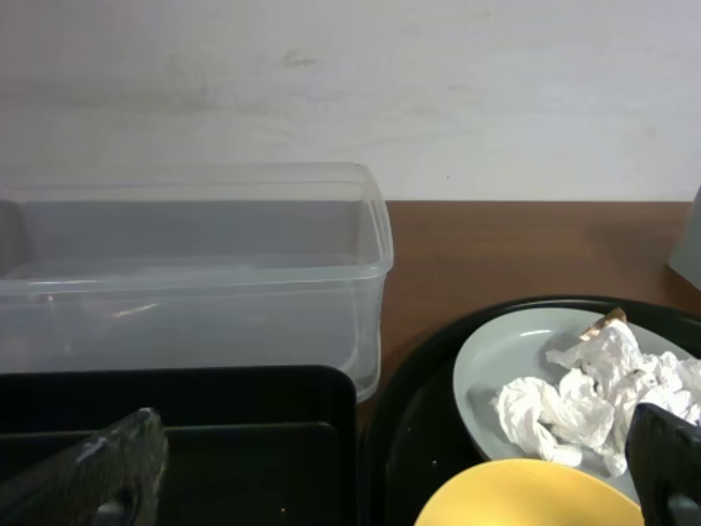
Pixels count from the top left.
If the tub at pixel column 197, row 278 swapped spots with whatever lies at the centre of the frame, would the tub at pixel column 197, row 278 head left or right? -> right
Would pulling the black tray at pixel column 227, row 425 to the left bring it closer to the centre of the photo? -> no
